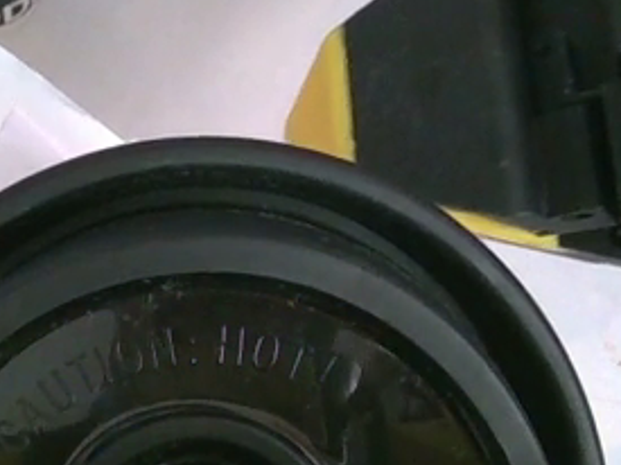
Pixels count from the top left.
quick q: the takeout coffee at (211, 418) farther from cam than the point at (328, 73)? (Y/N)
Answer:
N
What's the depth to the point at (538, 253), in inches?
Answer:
20.8 inches
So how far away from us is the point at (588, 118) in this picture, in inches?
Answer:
6.5 inches
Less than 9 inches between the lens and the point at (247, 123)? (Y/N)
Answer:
N
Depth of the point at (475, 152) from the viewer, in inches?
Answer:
6.6 inches
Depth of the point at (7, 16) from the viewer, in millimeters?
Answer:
489 millimeters
